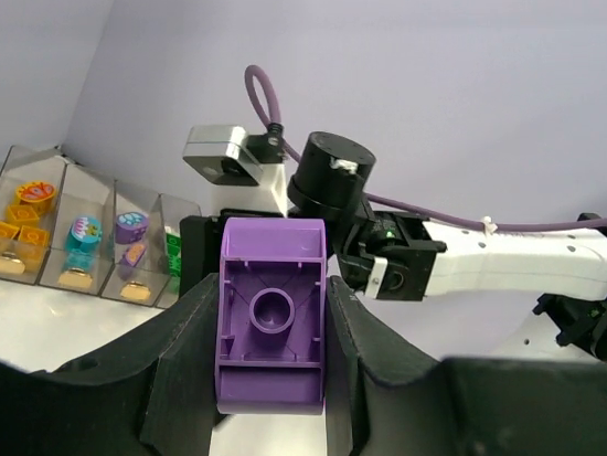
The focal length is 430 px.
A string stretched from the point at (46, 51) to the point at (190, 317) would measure 72.7cm.
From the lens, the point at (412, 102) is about 69.8cm away.
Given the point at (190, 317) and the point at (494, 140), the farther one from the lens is the point at (494, 140).
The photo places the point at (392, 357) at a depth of 7.9cm.
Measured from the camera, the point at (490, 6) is 63.1cm away.
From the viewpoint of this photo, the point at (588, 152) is 67.9cm away.
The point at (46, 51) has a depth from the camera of 65.2cm.
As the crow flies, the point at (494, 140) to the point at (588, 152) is 13.9cm.
